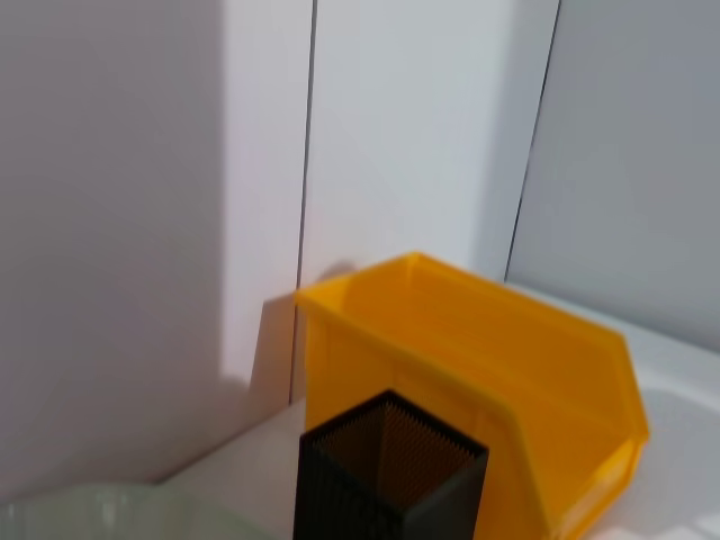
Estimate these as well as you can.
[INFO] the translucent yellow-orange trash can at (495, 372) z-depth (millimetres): 535
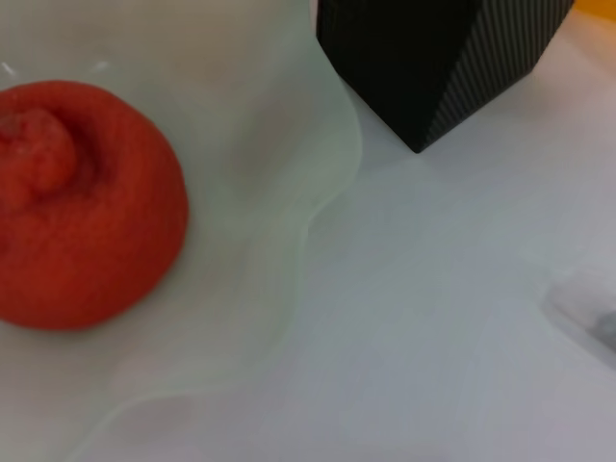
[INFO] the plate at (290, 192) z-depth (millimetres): 246
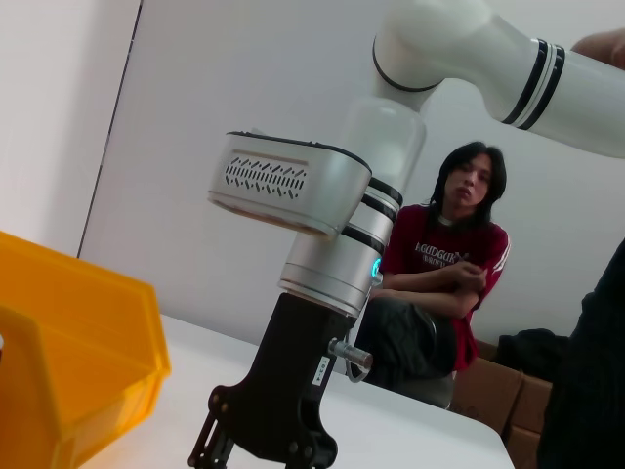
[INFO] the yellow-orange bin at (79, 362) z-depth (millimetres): 469
